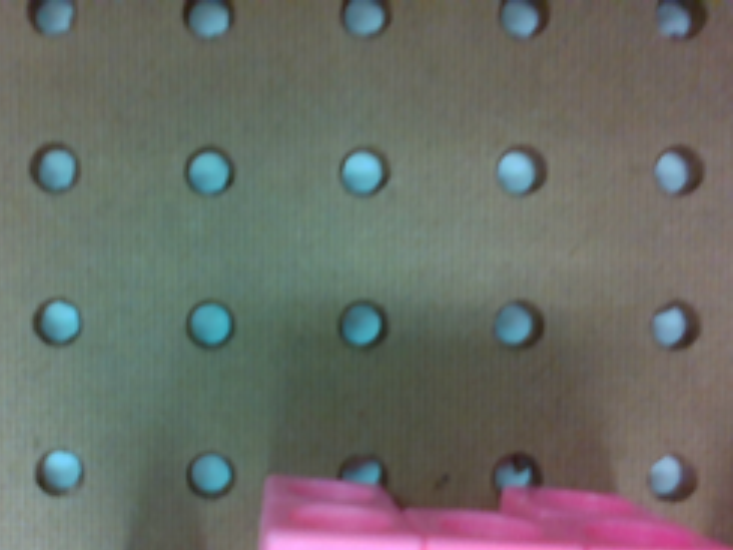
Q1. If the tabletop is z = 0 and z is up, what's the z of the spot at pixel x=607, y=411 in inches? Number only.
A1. 0.0

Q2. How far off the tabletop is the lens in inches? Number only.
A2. 6.0

